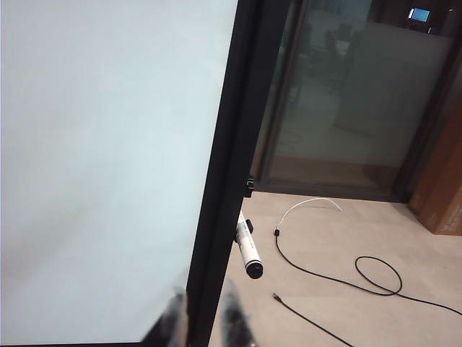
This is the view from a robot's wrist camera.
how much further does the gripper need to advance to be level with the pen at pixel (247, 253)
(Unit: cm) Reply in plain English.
15.2 cm.
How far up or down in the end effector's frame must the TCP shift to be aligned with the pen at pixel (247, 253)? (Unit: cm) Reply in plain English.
You'd move 13.5 cm down.
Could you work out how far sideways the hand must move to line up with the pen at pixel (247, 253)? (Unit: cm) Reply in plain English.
Close to 1.7 cm to the right.
